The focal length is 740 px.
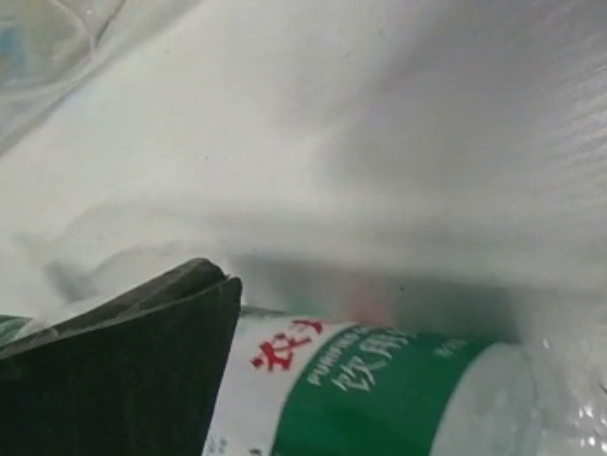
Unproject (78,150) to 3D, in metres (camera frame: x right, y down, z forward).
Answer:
(-0.063, -0.023, 0.230)

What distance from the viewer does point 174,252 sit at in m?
0.24

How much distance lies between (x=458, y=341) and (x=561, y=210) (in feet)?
0.13

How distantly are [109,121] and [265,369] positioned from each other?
0.276ft

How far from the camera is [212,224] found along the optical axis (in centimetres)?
21.7

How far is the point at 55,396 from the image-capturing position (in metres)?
0.09

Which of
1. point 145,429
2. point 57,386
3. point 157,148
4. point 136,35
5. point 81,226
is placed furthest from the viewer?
point 81,226

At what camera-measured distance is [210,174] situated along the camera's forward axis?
7.97 inches

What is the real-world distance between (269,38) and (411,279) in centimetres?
6.7

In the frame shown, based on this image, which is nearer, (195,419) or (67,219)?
(195,419)

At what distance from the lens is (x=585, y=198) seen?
0.459 feet

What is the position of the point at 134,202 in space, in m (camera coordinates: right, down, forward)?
(-0.047, -0.008, 0.231)

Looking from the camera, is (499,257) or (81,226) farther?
(81,226)

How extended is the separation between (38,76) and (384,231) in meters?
0.08

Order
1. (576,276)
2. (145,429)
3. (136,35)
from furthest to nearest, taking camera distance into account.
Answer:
(136,35) → (576,276) → (145,429)

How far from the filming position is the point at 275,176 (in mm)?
188

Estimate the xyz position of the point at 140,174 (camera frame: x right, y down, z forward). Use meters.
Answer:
(-0.044, -0.015, 0.221)

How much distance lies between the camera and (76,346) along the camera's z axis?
10.4 centimetres

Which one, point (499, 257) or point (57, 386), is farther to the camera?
point (499, 257)

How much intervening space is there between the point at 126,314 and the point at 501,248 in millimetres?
83

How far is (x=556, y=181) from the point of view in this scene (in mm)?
141

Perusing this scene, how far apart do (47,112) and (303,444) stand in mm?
126

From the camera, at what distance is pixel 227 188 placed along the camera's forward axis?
0.20m
